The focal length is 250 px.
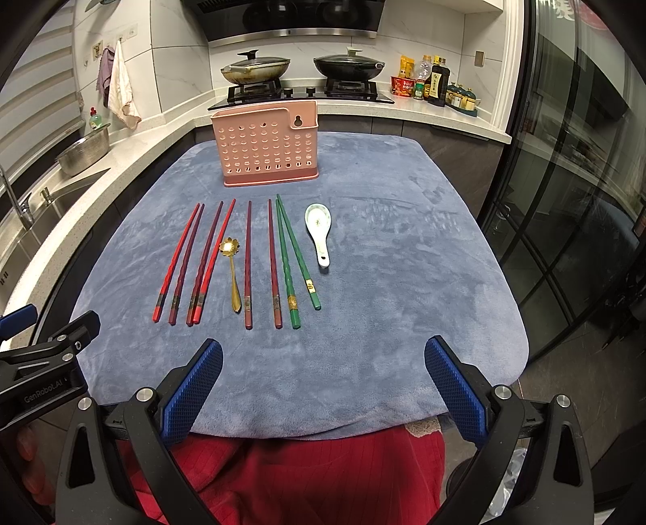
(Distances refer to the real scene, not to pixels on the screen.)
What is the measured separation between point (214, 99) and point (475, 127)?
1279mm

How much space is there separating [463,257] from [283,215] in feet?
0.921

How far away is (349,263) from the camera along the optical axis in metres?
0.317

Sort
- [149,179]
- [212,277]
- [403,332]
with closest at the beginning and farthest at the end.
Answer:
[403,332] < [212,277] < [149,179]

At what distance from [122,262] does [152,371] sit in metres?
0.217

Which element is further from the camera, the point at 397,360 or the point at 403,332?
the point at 403,332

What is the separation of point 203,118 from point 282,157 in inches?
24.24

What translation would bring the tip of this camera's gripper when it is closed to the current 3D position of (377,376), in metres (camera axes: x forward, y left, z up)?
(0.091, -0.049, -0.064)

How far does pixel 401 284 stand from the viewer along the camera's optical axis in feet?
0.967

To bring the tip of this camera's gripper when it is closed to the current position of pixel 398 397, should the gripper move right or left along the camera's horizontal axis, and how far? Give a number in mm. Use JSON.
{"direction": "right", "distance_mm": 67}

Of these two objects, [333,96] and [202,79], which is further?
[202,79]

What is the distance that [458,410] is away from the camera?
73mm

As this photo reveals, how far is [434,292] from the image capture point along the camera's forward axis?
287 mm

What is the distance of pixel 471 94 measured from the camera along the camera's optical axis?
2.777 feet

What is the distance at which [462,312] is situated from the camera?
0.874ft

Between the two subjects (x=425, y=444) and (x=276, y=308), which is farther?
(x=276, y=308)

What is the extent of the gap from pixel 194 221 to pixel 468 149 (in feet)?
3.447

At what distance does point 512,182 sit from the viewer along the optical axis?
0.908 meters

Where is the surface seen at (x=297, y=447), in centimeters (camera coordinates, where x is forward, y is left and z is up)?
(18.5, 2.5, -15.9)

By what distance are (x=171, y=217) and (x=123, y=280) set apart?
15.3cm

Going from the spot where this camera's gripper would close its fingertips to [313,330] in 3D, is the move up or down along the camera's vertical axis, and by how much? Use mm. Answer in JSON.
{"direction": "down", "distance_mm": 25}

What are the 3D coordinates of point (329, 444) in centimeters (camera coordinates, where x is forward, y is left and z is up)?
(18.7, -0.4, -15.6)

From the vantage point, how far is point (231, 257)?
323 millimetres

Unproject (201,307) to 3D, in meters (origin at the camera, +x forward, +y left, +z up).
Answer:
(0.268, 0.145, -0.042)

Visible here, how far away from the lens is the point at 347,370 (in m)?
0.226

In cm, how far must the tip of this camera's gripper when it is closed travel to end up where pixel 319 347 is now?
12.0

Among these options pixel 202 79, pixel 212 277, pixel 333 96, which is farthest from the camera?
pixel 202 79
